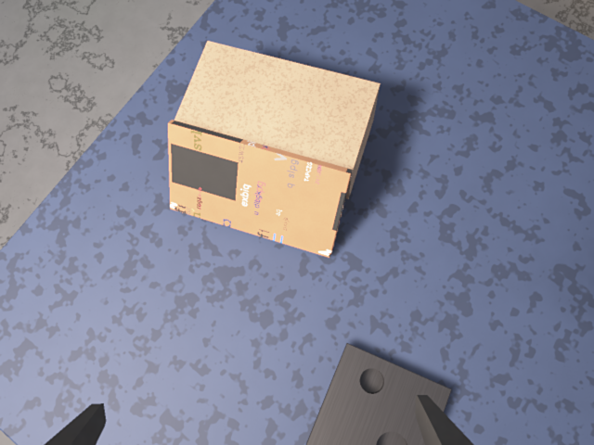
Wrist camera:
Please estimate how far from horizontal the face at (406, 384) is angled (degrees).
0
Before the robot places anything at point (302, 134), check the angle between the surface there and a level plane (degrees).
0
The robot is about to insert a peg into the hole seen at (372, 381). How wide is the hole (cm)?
1.8
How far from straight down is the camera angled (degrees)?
15
